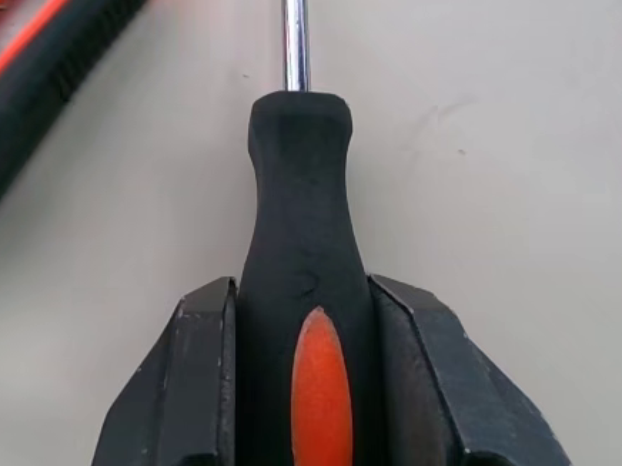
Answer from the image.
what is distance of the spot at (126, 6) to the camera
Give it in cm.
10.8 cm
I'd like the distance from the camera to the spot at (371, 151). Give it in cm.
11.2 cm
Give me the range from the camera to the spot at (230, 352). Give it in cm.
7.1 cm
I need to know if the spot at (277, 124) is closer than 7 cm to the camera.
No
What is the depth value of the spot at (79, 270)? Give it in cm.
9.9 cm
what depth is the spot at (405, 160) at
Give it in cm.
11.2 cm
